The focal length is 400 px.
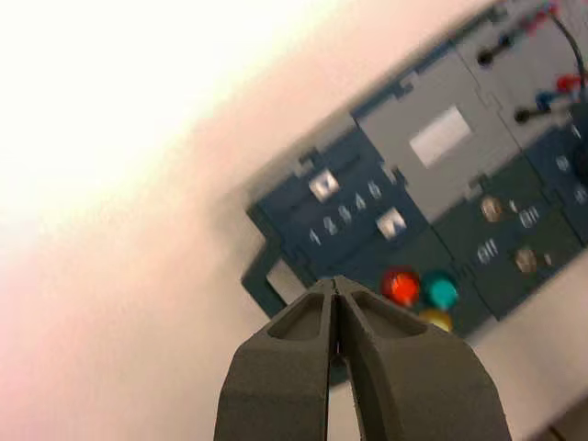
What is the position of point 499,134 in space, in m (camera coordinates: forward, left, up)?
(0.318, -0.168, 0.070)

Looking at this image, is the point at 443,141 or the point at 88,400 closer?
the point at 443,141

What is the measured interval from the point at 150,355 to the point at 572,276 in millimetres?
460

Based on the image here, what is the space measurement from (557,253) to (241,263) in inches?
11.22

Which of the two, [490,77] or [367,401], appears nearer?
[367,401]

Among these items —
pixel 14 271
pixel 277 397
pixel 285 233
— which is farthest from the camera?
pixel 14 271

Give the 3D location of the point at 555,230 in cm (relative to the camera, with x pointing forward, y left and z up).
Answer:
(32.9, -22.3, -0.8)

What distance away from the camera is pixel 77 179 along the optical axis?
37.6 centimetres

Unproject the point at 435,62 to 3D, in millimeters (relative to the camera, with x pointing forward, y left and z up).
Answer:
(310, -112, 125)

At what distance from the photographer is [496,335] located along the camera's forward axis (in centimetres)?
42.7

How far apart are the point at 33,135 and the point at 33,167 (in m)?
0.03

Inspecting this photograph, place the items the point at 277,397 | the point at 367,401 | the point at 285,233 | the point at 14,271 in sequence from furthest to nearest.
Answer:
the point at 14,271 → the point at 285,233 → the point at 367,401 → the point at 277,397

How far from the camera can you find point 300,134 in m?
0.39

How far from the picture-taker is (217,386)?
40.3 centimetres

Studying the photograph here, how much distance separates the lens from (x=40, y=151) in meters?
0.37

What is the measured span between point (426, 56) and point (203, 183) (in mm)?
226

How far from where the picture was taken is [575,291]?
1.418 feet

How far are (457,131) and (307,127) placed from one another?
0.14 m

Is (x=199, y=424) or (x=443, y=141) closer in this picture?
(x=443, y=141)

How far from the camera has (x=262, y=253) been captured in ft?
1.01

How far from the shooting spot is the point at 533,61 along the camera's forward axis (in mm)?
315

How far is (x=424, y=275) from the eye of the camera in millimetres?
321

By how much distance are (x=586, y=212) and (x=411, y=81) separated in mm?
191
